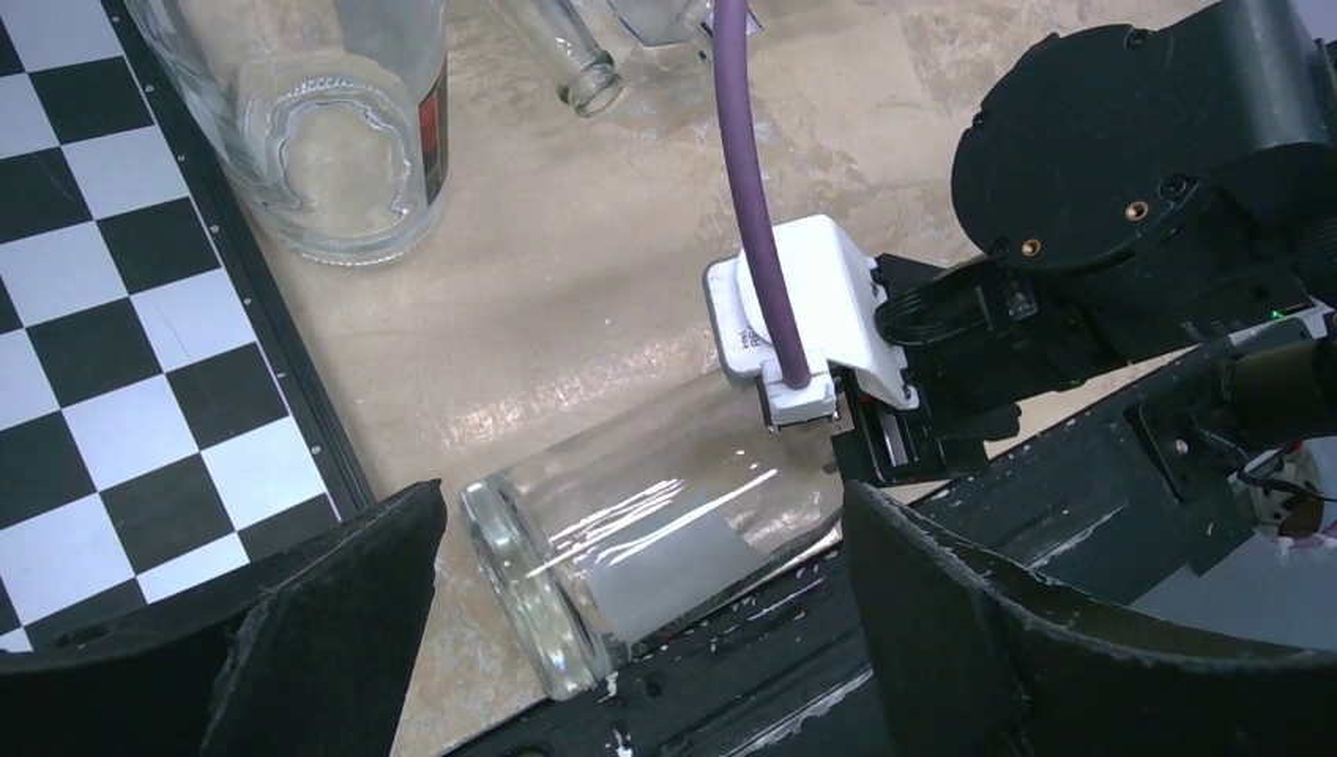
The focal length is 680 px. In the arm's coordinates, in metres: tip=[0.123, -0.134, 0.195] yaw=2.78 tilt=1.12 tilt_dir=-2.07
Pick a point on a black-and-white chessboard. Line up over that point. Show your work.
Black-and-white chessboard: at (174, 477)
Spot straight below the gripper: (554, 531)
Error right in the image ≈ -0.151 m
Error up in the image ≈ 0.018 m
Image right, in the arm's axes = (cos(yaw), sin(yaw)) = (cos(2.78), sin(2.78)) = (-0.935, 0.354)
Image up, in the arm's axes = (-sin(yaw), cos(yaw)) = (-0.354, -0.935)
Move = error right × image right + error up × image up = -0.151 × (-0.935, 0.354) + 0.018 × (-0.354, -0.935) = (0.135, -0.070) m
Target = tip + move = (0.123, -0.134) + (0.135, -0.070) = (0.258, -0.204) m
Length of the move = √(0.135² + (-0.070)²) = 0.152 m
Already lined up (within 0.02 m)? 0.152 ≥ 0.02, so no
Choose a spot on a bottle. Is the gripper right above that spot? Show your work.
Bottle: at (308, 78)
Spot straight below the gripper: (554, 531)
Error right in the image ≈ -0.095 m
Error up in the image ≈ 0.129 m
Image right, in the arm's axes = (cos(yaw), sin(yaw)) = (cos(2.78), sin(2.78)) = (-0.935, 0.354)
Image up, in the arm's axes = (-sin(yaw), cos(yaw)) = (-0.354, -0.935)
Move = error right × image right + error up × image up = -0.095 × (-0.935, 0.354) + 0.129 × (-0.354, -0.935) = (0.043, -0.154) m
Target = tip + move = (0.123, -0.134) + (0.043, -0.154) = (0.166, -0.288) m
Length of the move = √(0.043² + (-0.154)²) = 0.160 m
Lined up (within 0.02 m)? 0.160 ≥ 0.02, so no
